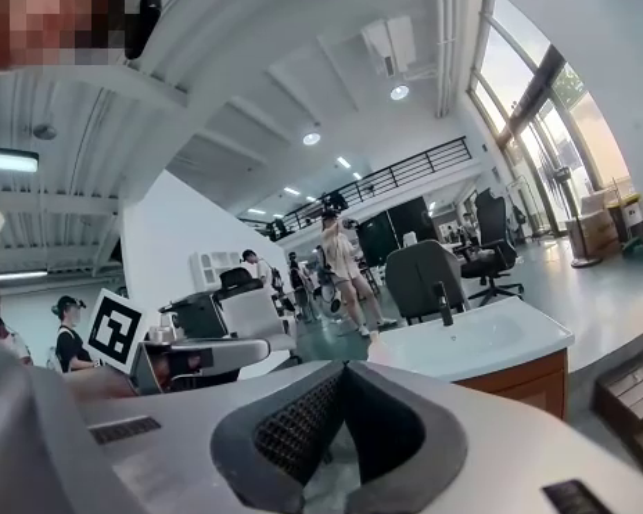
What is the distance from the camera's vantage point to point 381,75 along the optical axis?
4597 mm

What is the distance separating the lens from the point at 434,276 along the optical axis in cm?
105.8

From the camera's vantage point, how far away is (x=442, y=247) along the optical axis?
101.6 centimetres

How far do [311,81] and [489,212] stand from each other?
562.4 cm

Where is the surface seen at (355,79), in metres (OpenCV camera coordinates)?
(0.819, -4.945, 4.768)

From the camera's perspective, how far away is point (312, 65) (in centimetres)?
423.9

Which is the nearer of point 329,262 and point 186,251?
point 329,262

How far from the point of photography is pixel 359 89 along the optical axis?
5.115 metres

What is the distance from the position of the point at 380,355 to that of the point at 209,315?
2136mm

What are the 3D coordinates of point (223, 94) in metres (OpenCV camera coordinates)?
(-0.800, -1.270, 1.364)

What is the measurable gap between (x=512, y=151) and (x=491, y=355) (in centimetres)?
569.7

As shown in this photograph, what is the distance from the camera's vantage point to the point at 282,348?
151.6 cm

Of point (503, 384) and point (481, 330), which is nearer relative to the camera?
point (503, 384)

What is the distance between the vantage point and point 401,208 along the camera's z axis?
178.4cm

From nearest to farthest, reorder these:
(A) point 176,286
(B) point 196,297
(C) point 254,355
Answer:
1. (C) point 254,355
2. (B) point 196,297
3. (A) point 176,286

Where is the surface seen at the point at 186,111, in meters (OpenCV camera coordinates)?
(-1.155, -1.203, 1.417)

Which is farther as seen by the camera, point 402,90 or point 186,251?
point 402,90

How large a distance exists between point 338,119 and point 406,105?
2287 mm

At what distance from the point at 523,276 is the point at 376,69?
572.7 cm

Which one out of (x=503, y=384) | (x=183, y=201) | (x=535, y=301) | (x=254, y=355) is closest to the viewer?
(x=254, y=355)

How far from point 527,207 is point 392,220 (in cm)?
457.1

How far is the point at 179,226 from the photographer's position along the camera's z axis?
11.434 ft

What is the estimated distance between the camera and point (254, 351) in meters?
0.211
